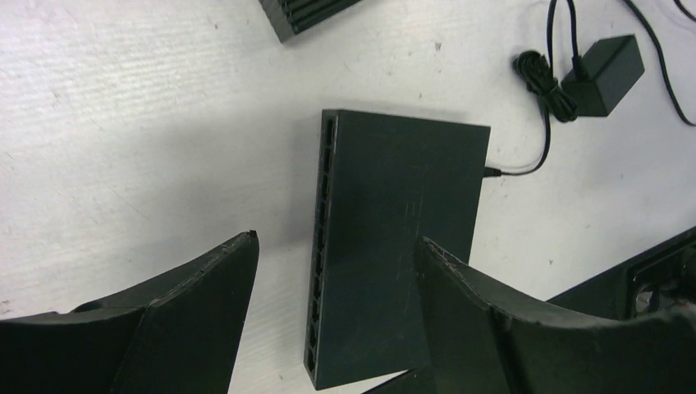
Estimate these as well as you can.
Before I pick it up, is the small adapter seen at (x=597, y=85) wider than 2 cm?
=> yes
Which is the closer of the two, the small adapter seen at (x=597, y=85) or the ribbed black box seen at (x=400, y=163)?
=> ribbed black box
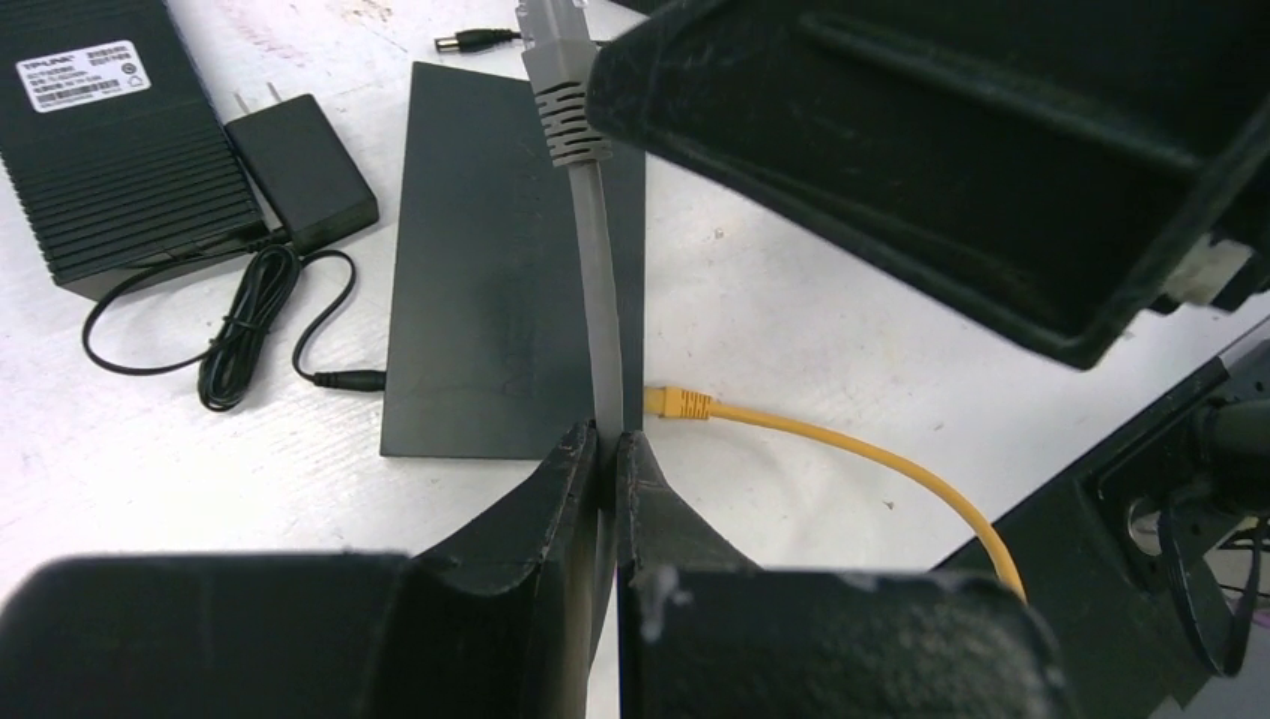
Before I pick it up, is the plug seen at (x=301, y=168) wider than 2.4 cm?
=> yes
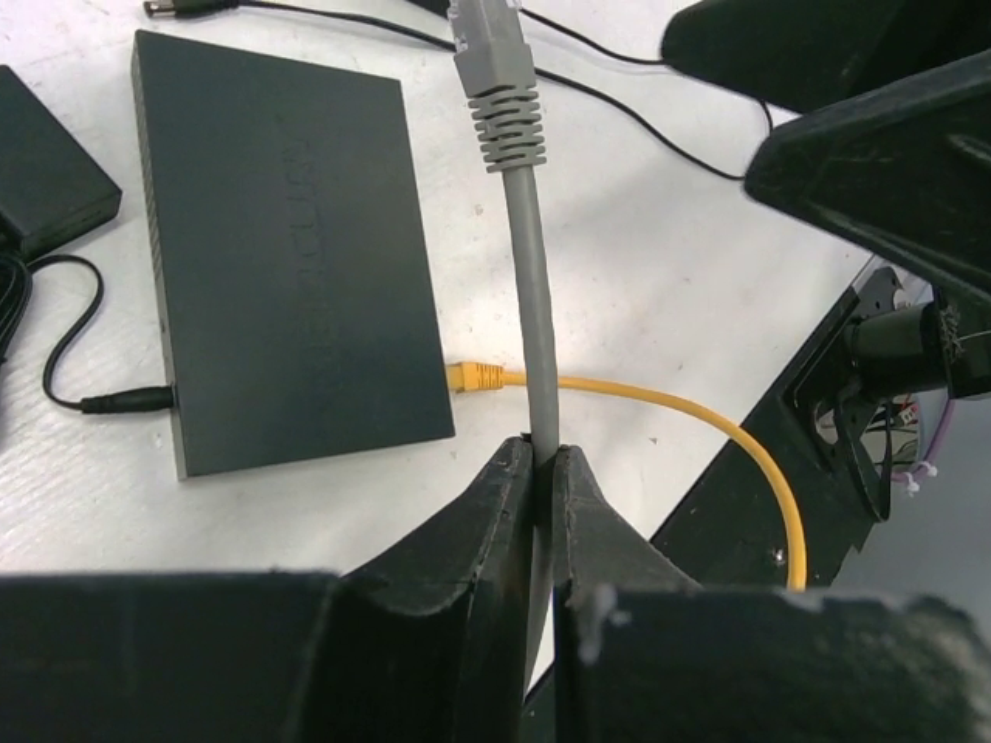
Before I pick it up, is the black box seen at (x=299, y=325) wider than 18 cm?
=> no
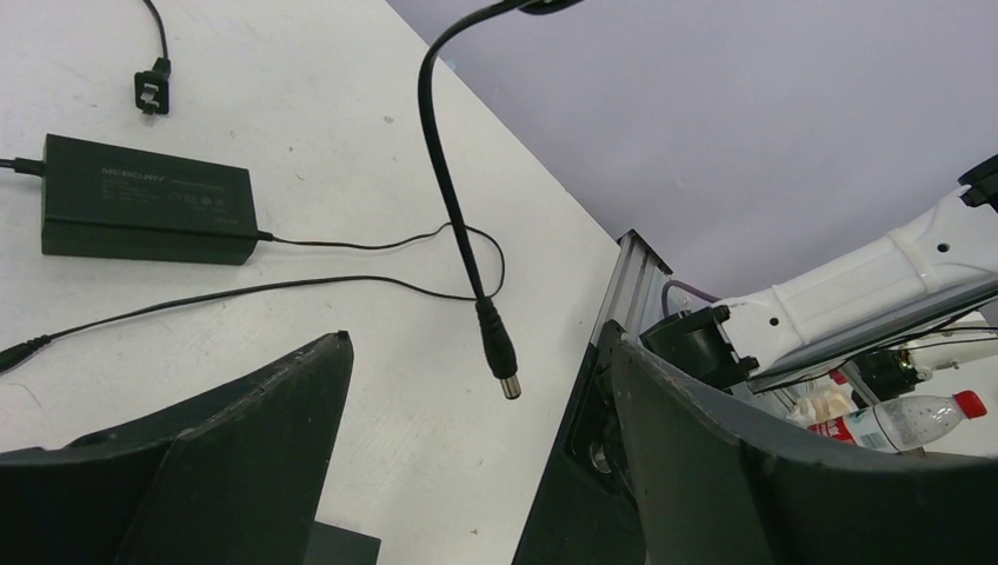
Before I pick it up, is the black power brick seen at (x=137, y=205) wider than 3 cm?
=> yes
